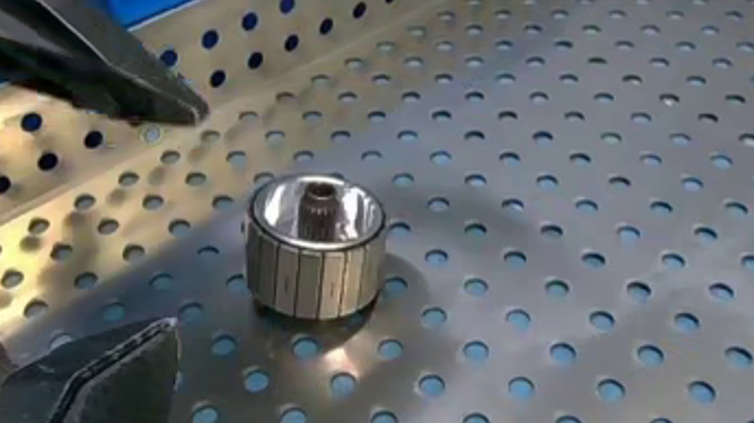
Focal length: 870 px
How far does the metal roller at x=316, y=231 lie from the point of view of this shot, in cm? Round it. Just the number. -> 21
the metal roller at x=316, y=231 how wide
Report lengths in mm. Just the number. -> 33
